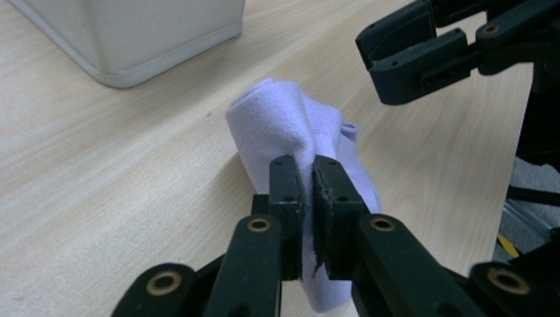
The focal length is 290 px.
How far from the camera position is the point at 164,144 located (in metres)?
0.149

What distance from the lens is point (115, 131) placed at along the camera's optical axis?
0.144 metres

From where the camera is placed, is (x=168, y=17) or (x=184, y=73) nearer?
(x=168, y=17)

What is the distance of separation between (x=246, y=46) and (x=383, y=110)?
11.3 centimetres

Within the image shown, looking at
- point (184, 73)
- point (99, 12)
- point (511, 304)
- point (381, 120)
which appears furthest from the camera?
point (381, 120)

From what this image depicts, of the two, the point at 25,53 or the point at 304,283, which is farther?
the point at 25,53

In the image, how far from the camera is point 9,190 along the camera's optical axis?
0.118m

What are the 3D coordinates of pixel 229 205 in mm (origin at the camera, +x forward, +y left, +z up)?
(144, 26, -23)

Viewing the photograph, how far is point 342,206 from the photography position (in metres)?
0.073

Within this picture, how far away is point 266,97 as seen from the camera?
0.086m

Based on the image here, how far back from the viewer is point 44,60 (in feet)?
0.495

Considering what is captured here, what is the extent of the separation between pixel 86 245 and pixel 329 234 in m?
0.103

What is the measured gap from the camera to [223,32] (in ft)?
0.625

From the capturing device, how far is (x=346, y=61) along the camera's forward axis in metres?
0.234

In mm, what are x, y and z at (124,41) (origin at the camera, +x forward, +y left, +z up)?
(137, 74, 56)

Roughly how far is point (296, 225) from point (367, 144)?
134mm

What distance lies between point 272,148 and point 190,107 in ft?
0.295

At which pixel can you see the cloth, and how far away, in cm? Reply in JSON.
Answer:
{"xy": [291, 132], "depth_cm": 9.0}
